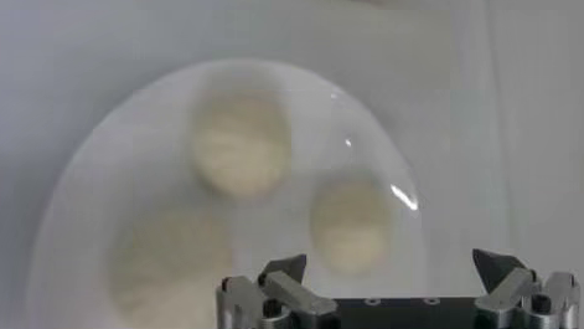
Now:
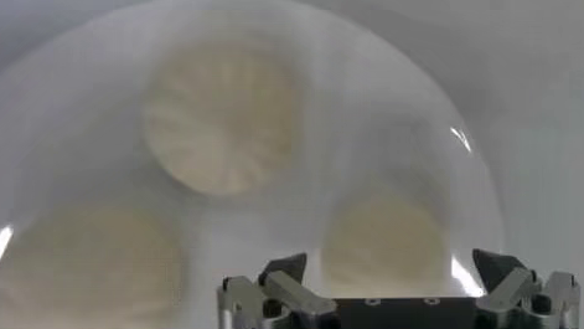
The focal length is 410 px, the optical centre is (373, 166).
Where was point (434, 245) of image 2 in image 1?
[380, 212]
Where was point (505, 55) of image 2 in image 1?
[395, 86]
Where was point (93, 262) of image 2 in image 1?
[168, 256]
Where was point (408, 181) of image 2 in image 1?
[358, 172]
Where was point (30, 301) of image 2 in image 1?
[130, 291]
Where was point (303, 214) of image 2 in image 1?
[298, 203]
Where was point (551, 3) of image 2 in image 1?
[414, 52]
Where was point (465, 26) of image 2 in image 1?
[370, 70]
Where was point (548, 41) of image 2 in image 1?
[417, 76]
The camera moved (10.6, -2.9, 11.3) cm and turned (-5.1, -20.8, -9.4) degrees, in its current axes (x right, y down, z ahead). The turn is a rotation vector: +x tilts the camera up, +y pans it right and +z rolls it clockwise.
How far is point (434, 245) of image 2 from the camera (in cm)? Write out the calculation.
In image 1: (380, 212)
Lens distortion: small
Without the rotation = (380, 212) rotated by (5.1, 20.8, 9.4) degrees = (530, 191)
Parallax in x = 530 − 434 = 96 px
Pixels from centre = 530 − 373 = 157 px
Depth = (focal length × move right − pixels from centre × move ahead) ÷ parallax = (410 × 10.6 − 157 × 11.3) ÷ 96 = (4346 − 1774.1) ÷ 96 = 2571.9 ÷ 96 = 26.8 cm
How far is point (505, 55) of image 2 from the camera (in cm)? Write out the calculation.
In image 1: (395, 86)
Lens distortion: small
Without the rotation = (395, 86) rotated by (5.1, 20.8, 9.4) degrees = (575, 56)
Parallax in x = 575 − 505 = 70 px
Pixels from centre = 575 − 373 = 202 px
Depth = (focal length × move right − pixels from centre × move ahead) ÷ parallax = (410 × 10.6 − 202 × 11.3) ÷ 70 = (4346 − 2282.6) ÷ 70 = 2063.4 ÷ 70 = 29.5 cm
